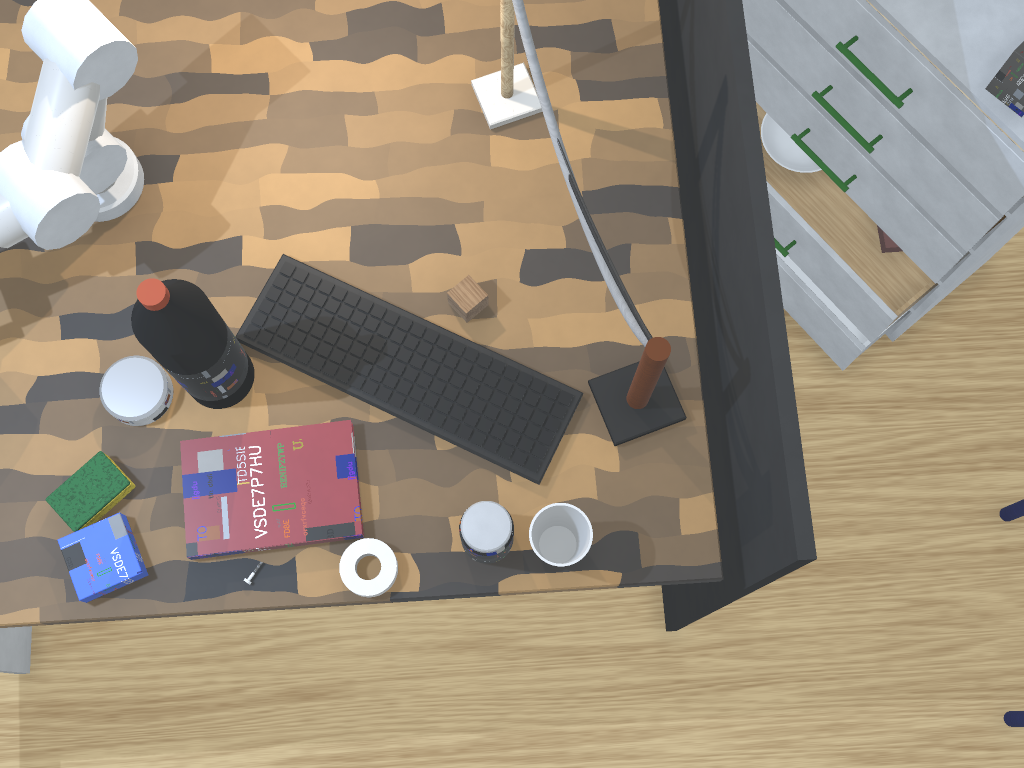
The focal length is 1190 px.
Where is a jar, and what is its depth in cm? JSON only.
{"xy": [486, 532], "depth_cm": 137.6}
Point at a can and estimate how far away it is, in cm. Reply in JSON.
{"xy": [136, 390], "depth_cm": 148.3}
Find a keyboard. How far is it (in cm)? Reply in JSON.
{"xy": [410, 368], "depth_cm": 151.2}
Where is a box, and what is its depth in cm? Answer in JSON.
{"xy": [102, 557], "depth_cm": 143.3}
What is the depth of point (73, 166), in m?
1.359
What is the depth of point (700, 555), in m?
1.467
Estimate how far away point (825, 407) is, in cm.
234.2
